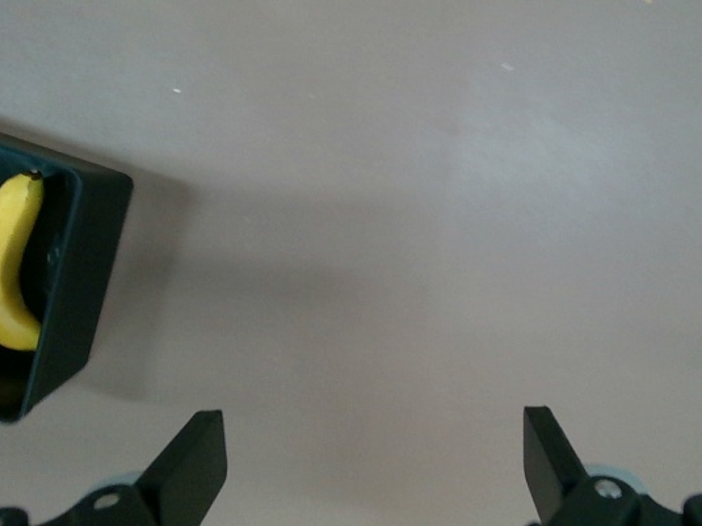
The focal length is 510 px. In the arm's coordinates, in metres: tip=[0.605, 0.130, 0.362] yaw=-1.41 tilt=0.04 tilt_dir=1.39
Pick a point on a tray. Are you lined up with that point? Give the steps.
Tray: pixel (78, 272)
Going straight down, the gripper lands at: (408, 254)
Offset right in the picture ≈ -0.297 m
Offset up in the picture ≈ 0.000 m
Picture right, in the arm's axes = (cos(yaw), sin(yaw)) = (cos(-1.41), sin(-1.41)) = (0.160, -0.987)
Picture up, in the arm's axes = (-sin(yaw), cos(yaw)) = (0.987, 0.160)
Move = offset right · picture right + offset up · picture up = -0.297 · (0.160, -0.987) + 0.000 · (0.987, 0.160) = (-0.048, 0.293) m
Goal = tip + move = (0.605, 0.130) + (-0.048, 0.293) = (0.557, 0.423) m
Distance to move = √((-0.048)² + 0.293²) = 0.297 m
Lined up (within 0.02 m)? 0.297 ≥ 0.02, so no
